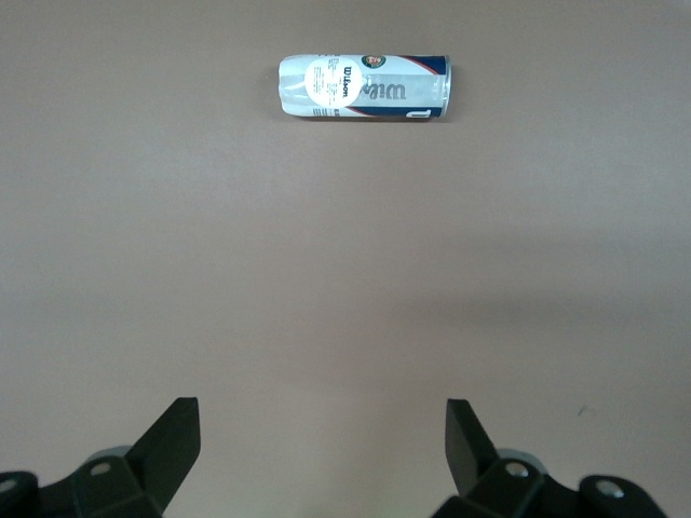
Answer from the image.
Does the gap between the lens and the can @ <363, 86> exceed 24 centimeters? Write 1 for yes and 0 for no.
1
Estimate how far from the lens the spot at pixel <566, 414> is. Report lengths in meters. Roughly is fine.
It's about 0.64 meters away.
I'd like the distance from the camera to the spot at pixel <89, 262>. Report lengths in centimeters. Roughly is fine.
Estimated at 63 centimeters.
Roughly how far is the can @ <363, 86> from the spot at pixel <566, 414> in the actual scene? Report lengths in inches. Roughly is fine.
It's about 22 inches.
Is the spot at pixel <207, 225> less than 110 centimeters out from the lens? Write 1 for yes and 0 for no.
1
